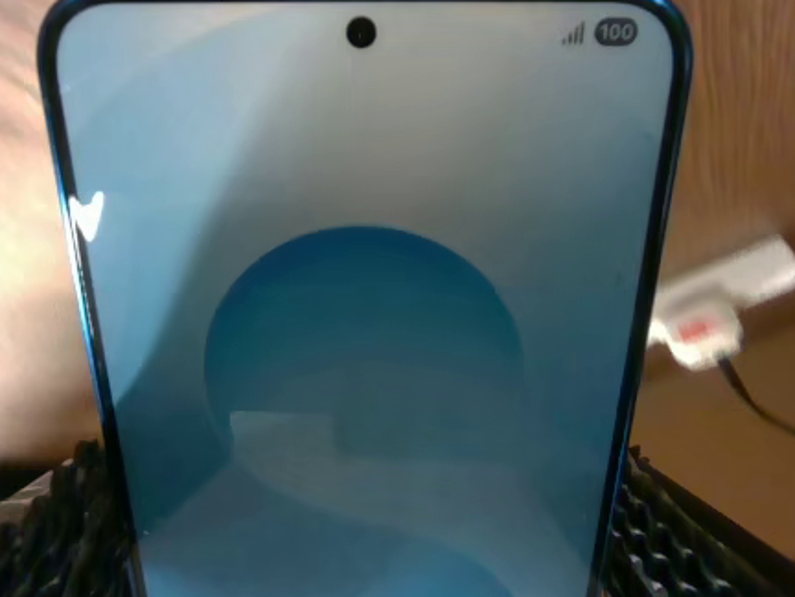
**Question:** Assuming the lens faces south, is the white socket at pixel x=727, y=299 east or west of the phone at pixel x=363, y=308?
**Answer:** west

**Question:** Towing the white socket at pixel x=727, y=299 and the phone at pixel x=363, y=308 away from the lens together, is the phone at pixel x=363, y=308 the trailing one?
**Answer:** yes

**Question:** A person stands across from the camera looking straight at it. To that person, is the phone at pixel x=363, y=308 on the left or right side of the white socket at pixel x=727, y=299?
**Answer:** right

